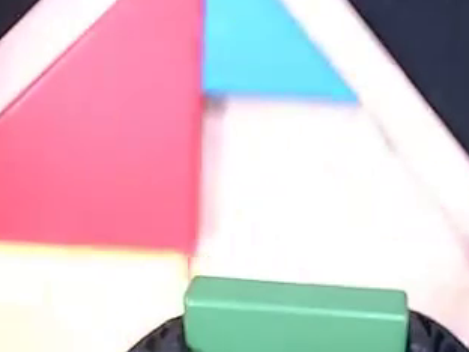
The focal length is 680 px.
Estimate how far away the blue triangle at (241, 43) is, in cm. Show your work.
Actual size ≈ 2.3 cm
Endpoints: (203, 73), (286, 8)
Apparent size = sqrt((286 - 203)^2 + (73 - 8)^2) = 105 px
Distance = focal length * actual size / apparent size = 680 * 2.3 / 105 = 14.9 cm
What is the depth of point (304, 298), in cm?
12.1
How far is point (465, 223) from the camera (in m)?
0.165
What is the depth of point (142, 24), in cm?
14.8
